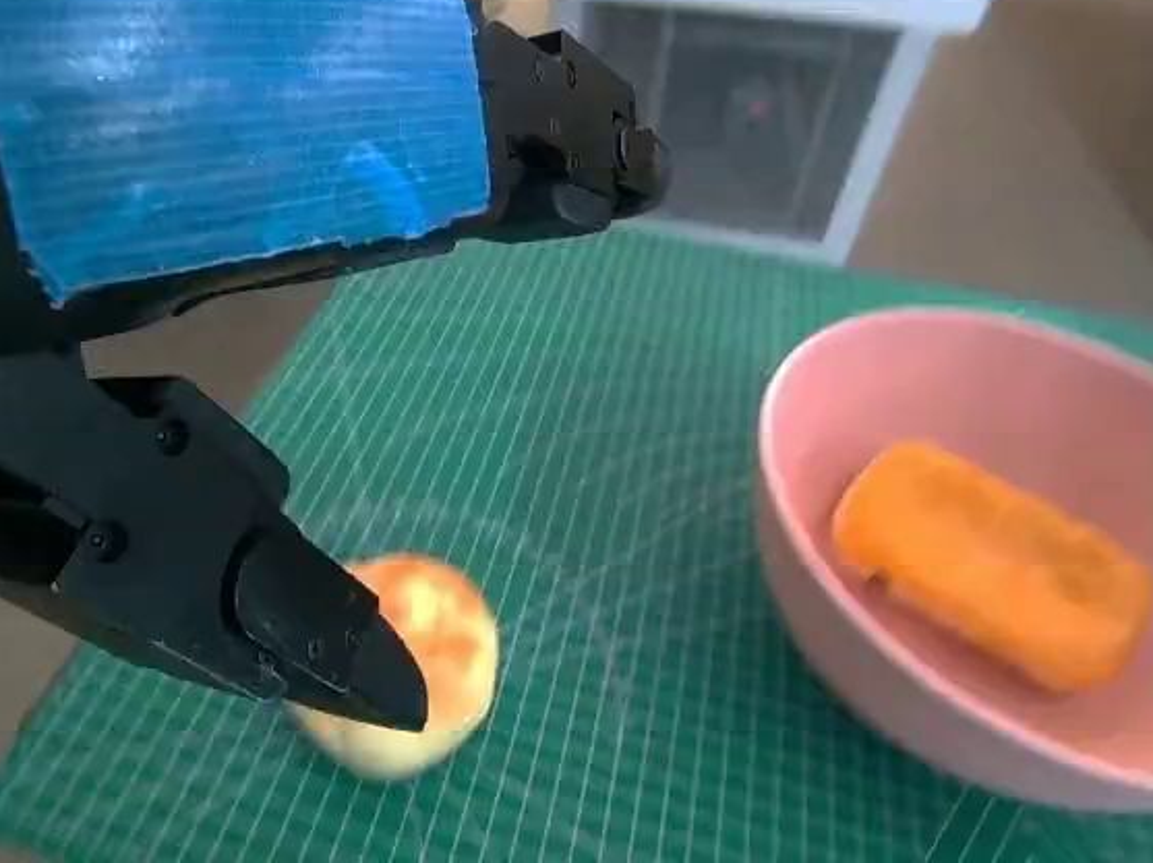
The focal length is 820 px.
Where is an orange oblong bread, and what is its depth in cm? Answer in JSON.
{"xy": [988, 563], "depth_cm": 28.1}
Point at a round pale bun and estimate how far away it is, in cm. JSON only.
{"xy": [458, 652], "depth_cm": 27.7}
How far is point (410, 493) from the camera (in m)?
0.381
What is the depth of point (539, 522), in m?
0.372
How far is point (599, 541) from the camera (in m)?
0.366
